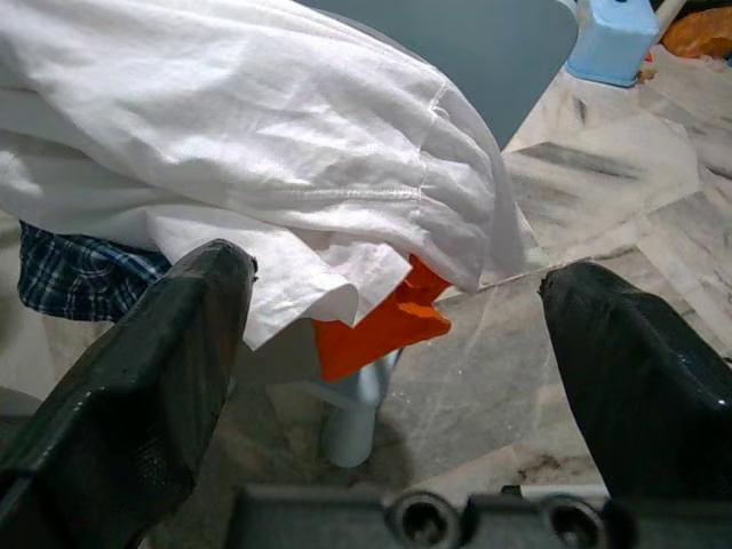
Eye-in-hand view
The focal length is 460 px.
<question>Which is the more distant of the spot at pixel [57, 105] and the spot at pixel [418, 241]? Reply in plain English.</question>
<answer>In terms of distance to the camera, between the spot at pixel [57, 105] and the spot at pixel [418, 241] the larger belongs to the spot at pixel [418, 241].</answer>
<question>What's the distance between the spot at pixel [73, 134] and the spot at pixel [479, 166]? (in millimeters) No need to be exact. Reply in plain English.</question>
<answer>In the real scene, the spot at pixel [73, 134] and the spot at pixel [479, 166] are separated by 229 mm, point to point.</answer>
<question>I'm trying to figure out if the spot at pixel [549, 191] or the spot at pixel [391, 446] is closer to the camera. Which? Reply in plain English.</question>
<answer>Comparing how far the spot at pixel [549, 191] and the spot at pixel [391, 446] are from the camera, the nearer is the spot at pixel [391, 446].</answer>
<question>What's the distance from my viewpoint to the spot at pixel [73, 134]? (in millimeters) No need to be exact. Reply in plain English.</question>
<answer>From where the picture was taken, the spot at pixel [73, 134] is about 232 mm away.</answer>
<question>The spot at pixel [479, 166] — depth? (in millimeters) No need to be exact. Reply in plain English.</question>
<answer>Looking through the camera, the spot at pixel [479, 166] is about 296 mm away.</answer>
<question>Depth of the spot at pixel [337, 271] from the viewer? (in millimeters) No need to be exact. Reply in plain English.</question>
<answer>From the viewpoint of this photo, the spot at pixel [337, 271] is 261 mm away.</answer>
